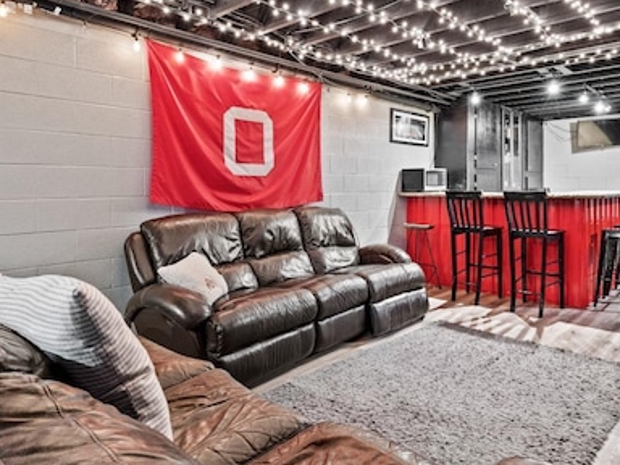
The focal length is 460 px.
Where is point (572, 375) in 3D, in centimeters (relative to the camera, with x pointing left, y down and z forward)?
(-164, 89, 274)

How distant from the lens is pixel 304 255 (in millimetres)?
4092

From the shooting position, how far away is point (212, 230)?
12.1 feet

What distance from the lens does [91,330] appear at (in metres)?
1.22

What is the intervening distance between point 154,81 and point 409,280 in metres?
2.54

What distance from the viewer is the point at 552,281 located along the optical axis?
4444 mm

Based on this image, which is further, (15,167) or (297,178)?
(297,178)

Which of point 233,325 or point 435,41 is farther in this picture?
point 435,41

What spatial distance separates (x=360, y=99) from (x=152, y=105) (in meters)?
2.47

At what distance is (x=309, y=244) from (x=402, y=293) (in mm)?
972

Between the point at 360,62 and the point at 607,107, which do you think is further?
the point at 607,107

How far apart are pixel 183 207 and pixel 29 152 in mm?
1067

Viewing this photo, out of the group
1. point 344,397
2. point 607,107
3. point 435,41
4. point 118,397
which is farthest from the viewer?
point 607,107

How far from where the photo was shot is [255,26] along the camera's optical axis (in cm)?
397

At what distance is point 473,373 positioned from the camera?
9.39 feet

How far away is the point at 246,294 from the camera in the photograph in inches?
127

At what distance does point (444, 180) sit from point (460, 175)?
1.08ft

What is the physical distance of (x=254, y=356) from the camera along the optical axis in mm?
2871

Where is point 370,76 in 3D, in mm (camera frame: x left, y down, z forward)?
(-722, -1816, 5265)

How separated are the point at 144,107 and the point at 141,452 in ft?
10.8

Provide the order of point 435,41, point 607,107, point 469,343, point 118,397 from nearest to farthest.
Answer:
point 118,397 < point 469,343 < point 435,41 < point 607,107

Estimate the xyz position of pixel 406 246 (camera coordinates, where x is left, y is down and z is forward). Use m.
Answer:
(-1.26, 0.17, 5.87)

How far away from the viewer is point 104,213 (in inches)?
137
